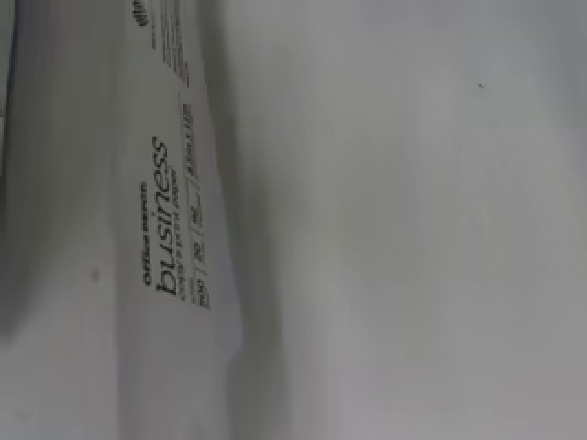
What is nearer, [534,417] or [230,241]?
[534,417]

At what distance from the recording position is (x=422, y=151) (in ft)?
0.53

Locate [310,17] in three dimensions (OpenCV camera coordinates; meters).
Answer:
(0.005, -0.069, 0.189)

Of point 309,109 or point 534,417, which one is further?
point 309,109

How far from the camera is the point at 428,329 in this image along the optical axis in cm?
14.4

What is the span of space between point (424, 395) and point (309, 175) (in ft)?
0.23

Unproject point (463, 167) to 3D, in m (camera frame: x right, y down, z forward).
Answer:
(0.047, -0.015, 0.157)

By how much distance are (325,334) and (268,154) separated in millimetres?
60

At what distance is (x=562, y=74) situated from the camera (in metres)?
0.16

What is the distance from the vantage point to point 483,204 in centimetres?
15.1

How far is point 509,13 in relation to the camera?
16.9cm

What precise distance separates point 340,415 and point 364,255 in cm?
4.3

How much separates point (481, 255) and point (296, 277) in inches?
1.99

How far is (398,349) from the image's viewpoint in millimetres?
145

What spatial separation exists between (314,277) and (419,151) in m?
0.05

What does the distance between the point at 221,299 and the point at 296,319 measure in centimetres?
2.2

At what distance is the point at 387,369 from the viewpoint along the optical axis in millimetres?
144

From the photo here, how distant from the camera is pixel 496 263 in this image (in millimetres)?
145

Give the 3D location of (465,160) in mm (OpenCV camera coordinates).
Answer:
(47, -17, 157)

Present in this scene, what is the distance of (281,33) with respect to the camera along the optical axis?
7.47 inches
